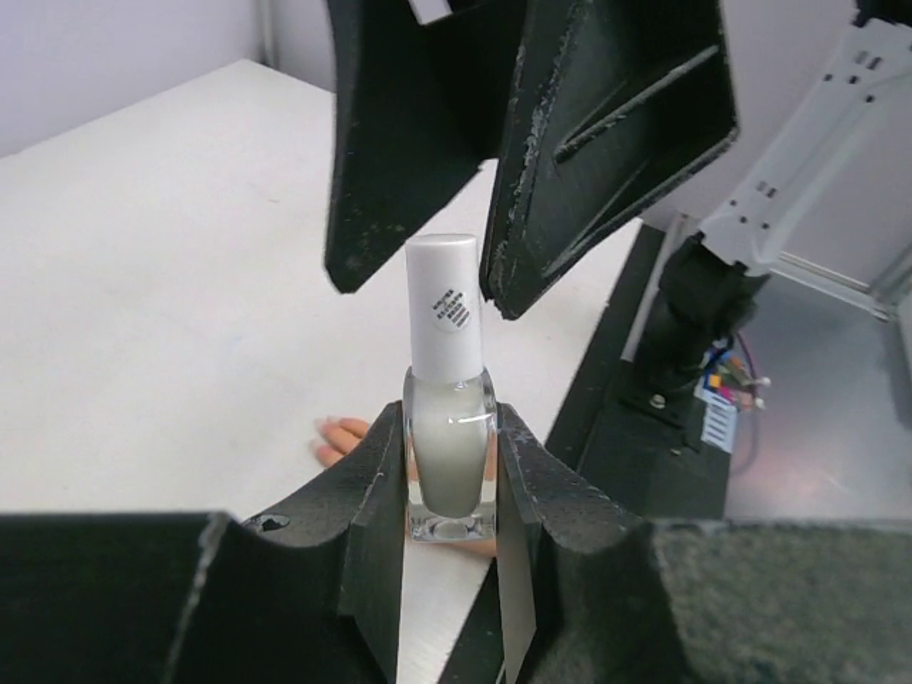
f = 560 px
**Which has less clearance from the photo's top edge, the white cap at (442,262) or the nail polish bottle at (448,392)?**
the white cap

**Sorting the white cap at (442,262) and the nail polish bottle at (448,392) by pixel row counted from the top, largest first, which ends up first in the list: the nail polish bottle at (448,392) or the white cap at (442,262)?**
the nail polish bottle

